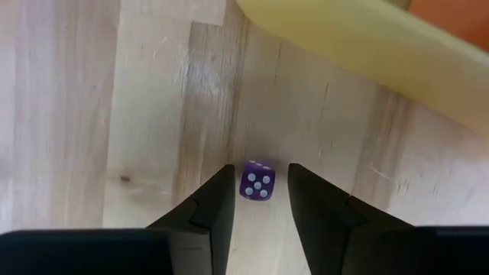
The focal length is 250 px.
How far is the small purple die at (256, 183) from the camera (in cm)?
10.5
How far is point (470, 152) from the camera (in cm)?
11.0
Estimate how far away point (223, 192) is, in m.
0.079
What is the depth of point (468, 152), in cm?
11.0
